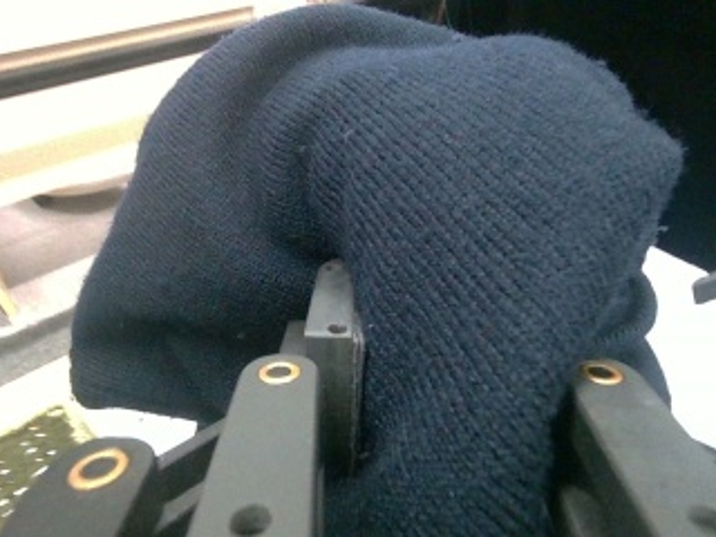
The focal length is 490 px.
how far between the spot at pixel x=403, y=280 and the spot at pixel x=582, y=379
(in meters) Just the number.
0.030

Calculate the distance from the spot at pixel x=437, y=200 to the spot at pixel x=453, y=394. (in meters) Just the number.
0.030

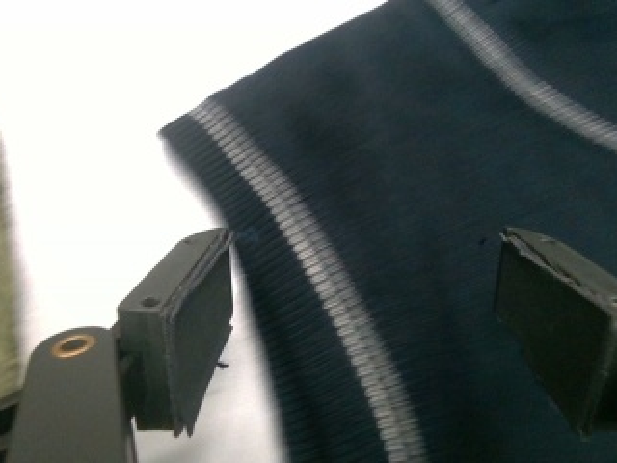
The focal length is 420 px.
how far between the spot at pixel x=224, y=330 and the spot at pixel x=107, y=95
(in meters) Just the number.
0.105

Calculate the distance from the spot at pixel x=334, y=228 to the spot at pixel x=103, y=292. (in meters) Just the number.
0.071

